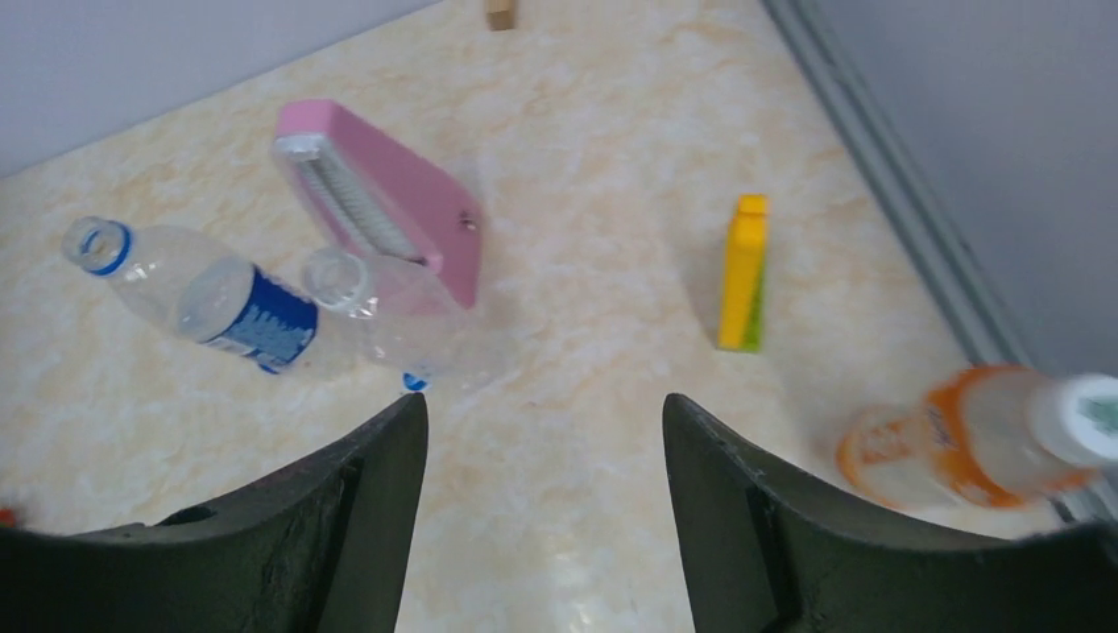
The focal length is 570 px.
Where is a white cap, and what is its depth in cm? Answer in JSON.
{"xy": [1073, 408], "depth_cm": 19.7}
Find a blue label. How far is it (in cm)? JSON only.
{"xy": [269, 335], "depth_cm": 40.1}
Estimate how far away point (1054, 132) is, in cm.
35.2
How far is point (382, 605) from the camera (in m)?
0.109
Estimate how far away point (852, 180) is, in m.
0.468
